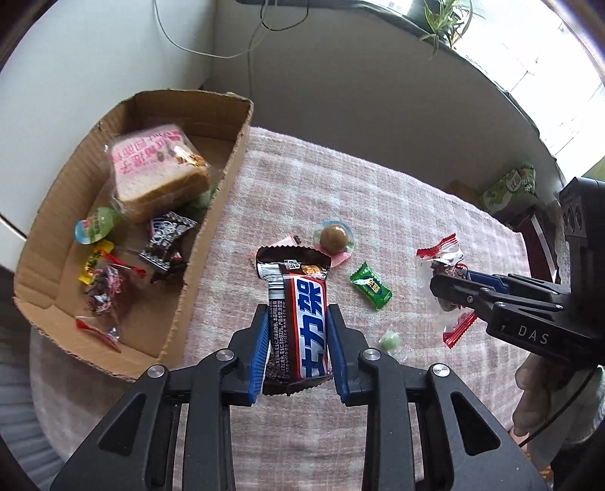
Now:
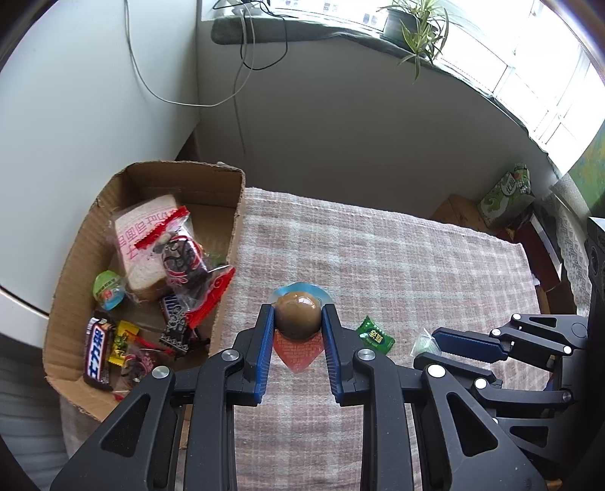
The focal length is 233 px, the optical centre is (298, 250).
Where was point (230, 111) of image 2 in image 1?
[243, 68]
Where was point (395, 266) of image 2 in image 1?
[397, 219]
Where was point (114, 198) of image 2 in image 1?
[116, 124]
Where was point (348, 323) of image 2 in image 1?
[344, 266]
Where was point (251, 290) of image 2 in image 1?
[244, 219]
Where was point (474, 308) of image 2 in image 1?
hidden
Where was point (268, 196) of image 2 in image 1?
[273, 136]
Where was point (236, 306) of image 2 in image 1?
[227, 234]
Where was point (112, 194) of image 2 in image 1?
[115, 120]
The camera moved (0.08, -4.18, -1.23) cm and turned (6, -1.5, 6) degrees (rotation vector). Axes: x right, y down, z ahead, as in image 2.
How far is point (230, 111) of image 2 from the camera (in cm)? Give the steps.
Same point in image 1: (243, 68)
Lens distortion: too large to triangulate
Depth: about 54.5 cm
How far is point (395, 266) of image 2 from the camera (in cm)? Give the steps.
Same point in image 1: (397, 219)
Lens distortion: too large to triangulate
Depth: about 27.4 cm
